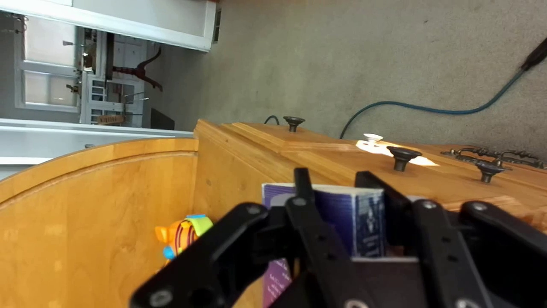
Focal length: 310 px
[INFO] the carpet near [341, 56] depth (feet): 4.3
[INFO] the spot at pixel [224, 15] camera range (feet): 8.3
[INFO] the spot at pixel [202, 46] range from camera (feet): 9.5
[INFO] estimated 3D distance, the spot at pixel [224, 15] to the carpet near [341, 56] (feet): 5.2
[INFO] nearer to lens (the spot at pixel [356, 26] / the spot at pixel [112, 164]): spot at pixel [112, 164]
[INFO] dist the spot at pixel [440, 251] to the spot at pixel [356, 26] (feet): 4.3
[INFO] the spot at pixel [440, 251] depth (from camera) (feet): 0.3
